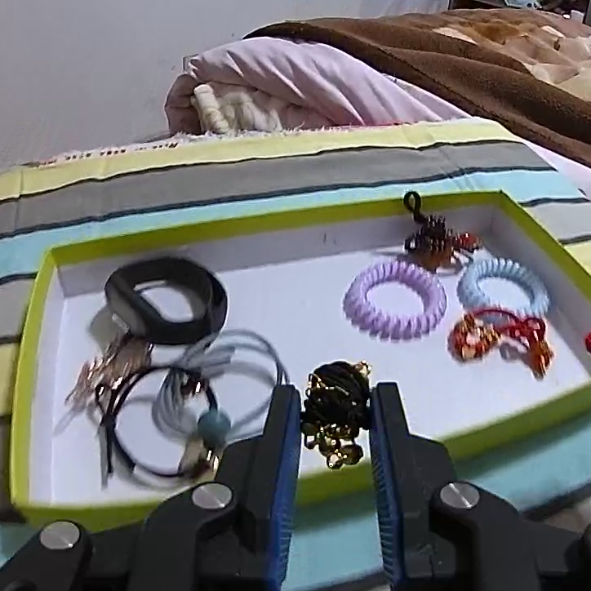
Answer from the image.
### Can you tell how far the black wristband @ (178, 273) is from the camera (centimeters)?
25 centimeters

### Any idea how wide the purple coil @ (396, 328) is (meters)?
0.05 meters

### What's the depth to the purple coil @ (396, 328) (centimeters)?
25 centimeters

